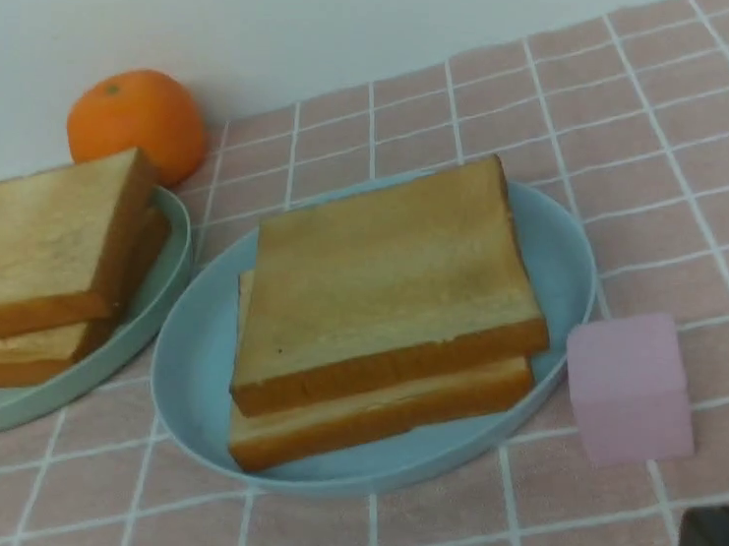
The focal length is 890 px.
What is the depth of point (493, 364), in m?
0.361
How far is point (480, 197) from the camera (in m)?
0.417
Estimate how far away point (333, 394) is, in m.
0.370
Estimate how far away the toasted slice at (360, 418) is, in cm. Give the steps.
Real size ≈ 12.6 cm
Edges: (229, 442), (531, 388)
Apparent size = √((531 - 229)² + (442 - 388)²) = 307 px
Depth = focal length × real size / apparent size = 890 × 12.6 / 307 = 36.5 cm
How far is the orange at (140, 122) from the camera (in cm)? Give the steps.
Real size ≈ 8.6 cm
Edges: (74, 105), (206, 140)
Apparent size = √((206 - 74)² + (140 - 105)²) = 137 px
Depth = focal length × real size / apparent size = 890 × 8.6 / 137 = 55.9 cm
